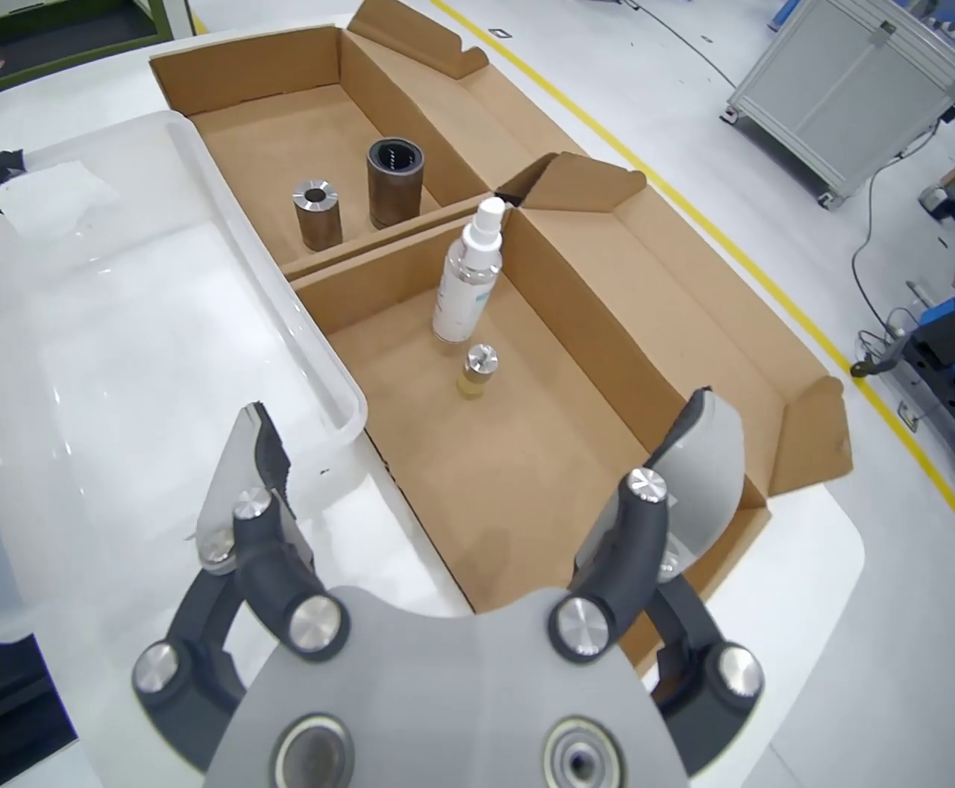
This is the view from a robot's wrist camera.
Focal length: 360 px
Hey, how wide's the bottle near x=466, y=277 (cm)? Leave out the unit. 4.0
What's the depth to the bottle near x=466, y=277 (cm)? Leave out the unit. 25.3
